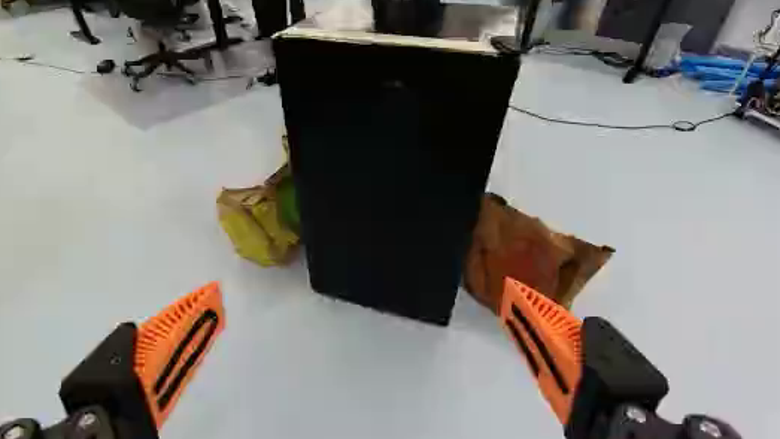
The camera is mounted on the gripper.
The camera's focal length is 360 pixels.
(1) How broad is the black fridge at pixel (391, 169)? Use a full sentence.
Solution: The black fridge at pixel (391, 169) is approximately 45.7 cm in width.
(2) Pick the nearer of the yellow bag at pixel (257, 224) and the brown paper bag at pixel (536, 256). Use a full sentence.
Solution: Between the yellow bag at pixel (257, 224) and the brown paper bag at pixel (536, 256), the lens is nearest to the brown paper bag.
